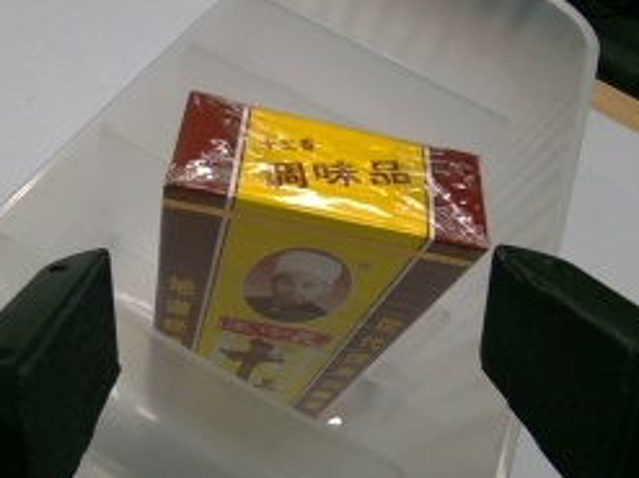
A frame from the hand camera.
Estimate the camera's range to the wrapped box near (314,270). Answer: Roughly 4.6 inches from the viewpoint.
